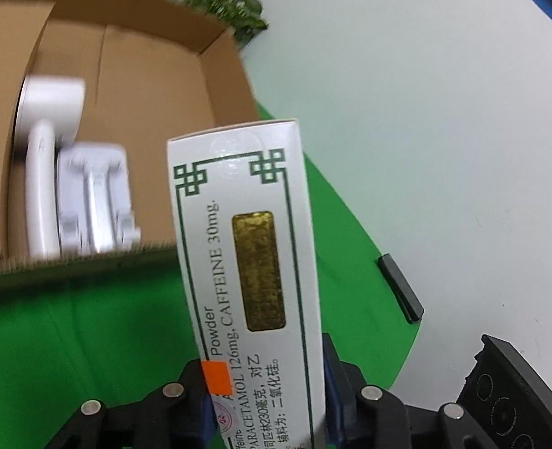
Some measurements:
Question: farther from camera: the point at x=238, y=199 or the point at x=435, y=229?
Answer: The point at x=435, y=229.

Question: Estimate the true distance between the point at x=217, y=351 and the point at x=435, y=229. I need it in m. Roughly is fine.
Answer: 0.63 m.

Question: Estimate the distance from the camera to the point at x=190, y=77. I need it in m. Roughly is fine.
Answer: 0.35 m.

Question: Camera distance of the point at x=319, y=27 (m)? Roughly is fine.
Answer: 0.76 m.

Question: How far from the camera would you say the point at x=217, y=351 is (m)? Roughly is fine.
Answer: 0.07 m.

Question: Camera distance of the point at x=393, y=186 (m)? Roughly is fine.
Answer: 0.63 m.

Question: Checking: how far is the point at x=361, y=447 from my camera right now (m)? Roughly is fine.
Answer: 0.06 m.

